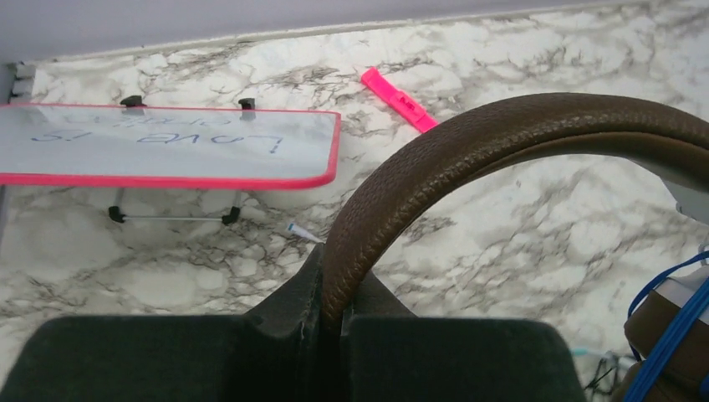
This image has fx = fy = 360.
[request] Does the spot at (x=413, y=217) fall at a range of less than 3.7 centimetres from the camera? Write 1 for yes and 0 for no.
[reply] 0
